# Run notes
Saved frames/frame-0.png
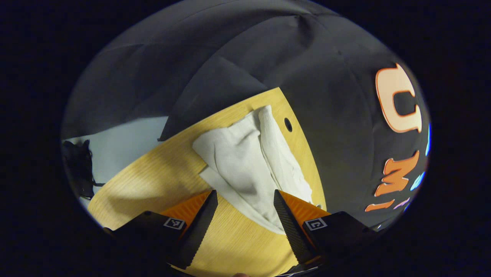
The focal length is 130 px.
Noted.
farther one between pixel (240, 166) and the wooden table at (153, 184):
Pixel (240, 166)
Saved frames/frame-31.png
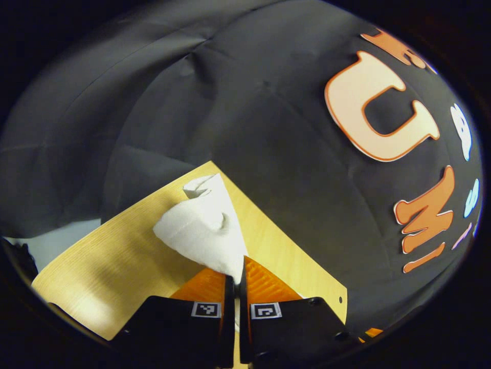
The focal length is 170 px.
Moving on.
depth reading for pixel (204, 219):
15 cm
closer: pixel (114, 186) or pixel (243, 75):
Pixel (243, 75)
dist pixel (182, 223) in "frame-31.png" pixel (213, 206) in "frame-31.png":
4 cm
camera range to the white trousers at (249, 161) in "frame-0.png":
22 cm
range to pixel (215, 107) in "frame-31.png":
43 cm
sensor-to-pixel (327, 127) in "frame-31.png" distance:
40 cm
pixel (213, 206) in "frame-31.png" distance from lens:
17 cm
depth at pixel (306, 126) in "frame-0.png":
52 cm
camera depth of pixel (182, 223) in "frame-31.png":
14 cm
